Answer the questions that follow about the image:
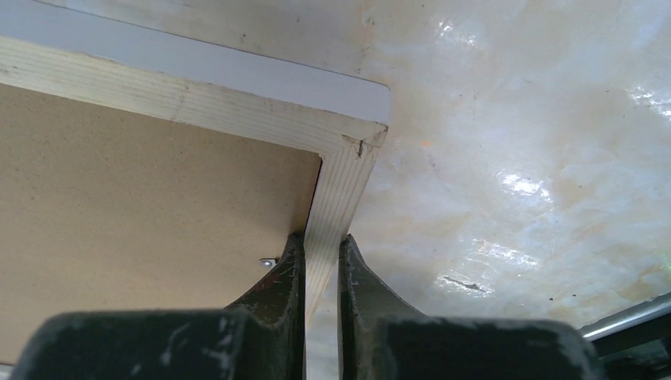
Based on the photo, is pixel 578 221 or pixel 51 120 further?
pixel 578 221

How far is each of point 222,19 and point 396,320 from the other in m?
0.10

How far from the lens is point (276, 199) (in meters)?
0.13

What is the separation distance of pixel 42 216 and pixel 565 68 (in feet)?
0.69

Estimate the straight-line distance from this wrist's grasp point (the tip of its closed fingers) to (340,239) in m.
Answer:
0.02

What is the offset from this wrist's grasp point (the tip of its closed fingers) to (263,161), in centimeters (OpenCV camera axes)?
(-2.0, -3.1, -3.3)

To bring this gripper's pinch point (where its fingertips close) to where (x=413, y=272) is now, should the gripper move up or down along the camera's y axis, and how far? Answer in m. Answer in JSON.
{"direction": "down", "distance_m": 0.022}

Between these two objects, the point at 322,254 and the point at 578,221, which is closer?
the point at 322,254

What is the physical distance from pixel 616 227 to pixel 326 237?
0.12 metres

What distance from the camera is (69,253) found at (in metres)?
0.18

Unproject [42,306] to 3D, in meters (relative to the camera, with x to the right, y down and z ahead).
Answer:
(-0.202, 0.079, 0.232)

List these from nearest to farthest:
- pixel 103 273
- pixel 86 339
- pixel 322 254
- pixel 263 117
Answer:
pixel 86 339 → pixel 263 117 → pixel 322 254 → pixel 103 273

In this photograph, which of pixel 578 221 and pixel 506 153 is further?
pixel 578 221

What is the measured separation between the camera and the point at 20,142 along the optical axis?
0.394 ft

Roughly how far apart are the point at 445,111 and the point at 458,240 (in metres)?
0.07

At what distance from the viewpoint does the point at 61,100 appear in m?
0.10

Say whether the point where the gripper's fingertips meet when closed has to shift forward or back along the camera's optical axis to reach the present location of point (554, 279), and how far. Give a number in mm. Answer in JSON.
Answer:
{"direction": "forward", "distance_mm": 22}

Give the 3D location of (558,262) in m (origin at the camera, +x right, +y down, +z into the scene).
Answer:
(0.105, 0.033, 0.160)

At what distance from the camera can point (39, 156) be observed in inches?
4.89

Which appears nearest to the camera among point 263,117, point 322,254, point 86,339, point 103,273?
point 86,339

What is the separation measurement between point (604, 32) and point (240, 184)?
117 mm

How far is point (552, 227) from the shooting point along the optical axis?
0.14m

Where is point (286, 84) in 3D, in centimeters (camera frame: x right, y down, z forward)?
(-1.4, -3.0, 9.4)

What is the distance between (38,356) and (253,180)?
95mm

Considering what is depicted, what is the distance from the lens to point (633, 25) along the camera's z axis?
0.09 metres

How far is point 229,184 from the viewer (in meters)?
0.13

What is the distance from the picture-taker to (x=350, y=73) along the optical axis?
103 millimetres
